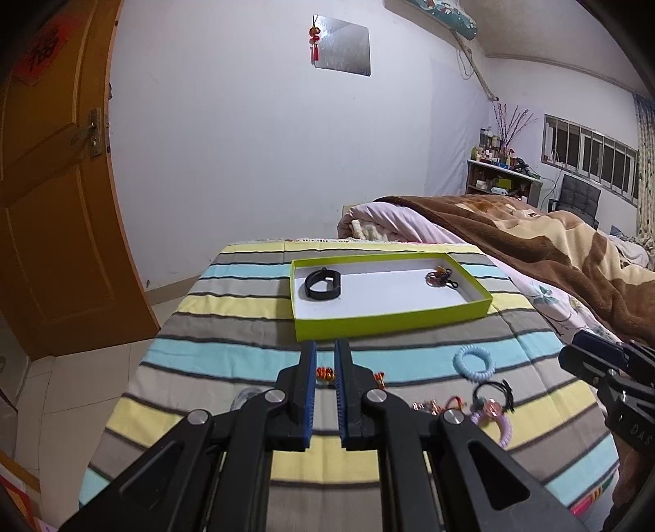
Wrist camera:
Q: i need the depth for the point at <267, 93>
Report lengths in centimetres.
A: 99 cm.
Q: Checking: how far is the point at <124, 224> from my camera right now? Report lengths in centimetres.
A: 95 cm.
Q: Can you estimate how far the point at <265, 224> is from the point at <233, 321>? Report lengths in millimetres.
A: 1116 mm.
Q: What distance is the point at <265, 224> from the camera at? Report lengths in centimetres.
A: 135 cm.
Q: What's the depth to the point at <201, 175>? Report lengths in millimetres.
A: 1052 mm.
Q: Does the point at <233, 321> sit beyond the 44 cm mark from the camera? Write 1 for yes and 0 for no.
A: 0
